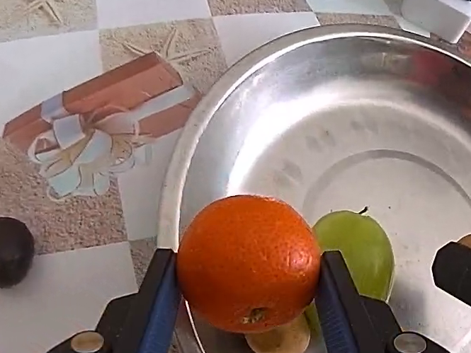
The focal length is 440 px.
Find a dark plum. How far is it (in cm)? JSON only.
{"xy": [1, 252], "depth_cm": 14.7}
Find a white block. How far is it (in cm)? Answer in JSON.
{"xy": [436, 6], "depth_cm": 27.0}
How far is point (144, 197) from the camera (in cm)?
19.1
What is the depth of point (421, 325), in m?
0.181
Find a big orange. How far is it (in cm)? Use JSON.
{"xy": [248, 262], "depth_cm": 10.2}
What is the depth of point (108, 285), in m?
0.169
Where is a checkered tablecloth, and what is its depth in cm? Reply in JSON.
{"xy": [129, 1], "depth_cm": 24.6}
